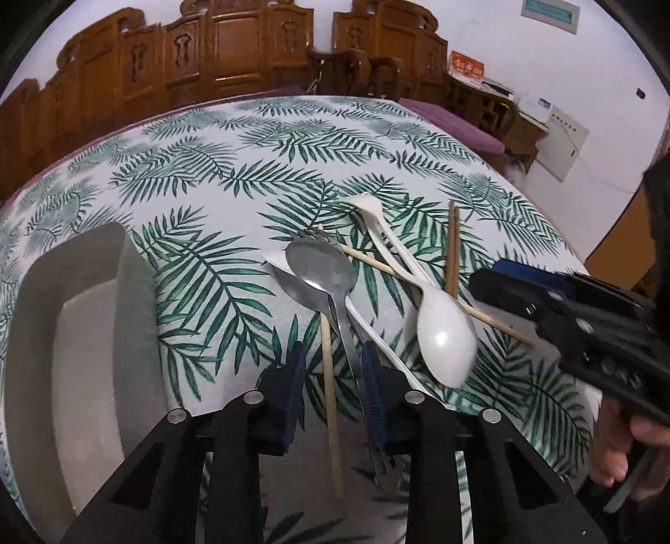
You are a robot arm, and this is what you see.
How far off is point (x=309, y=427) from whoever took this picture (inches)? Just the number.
4.8
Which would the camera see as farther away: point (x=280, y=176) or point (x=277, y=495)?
point (x=280, y=176)
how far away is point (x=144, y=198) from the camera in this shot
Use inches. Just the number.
8.6
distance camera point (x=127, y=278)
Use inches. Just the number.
4.3
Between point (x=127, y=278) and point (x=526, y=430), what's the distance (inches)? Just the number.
10.9
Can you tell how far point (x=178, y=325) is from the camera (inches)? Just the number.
5.7
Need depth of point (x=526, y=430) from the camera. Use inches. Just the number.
4.9
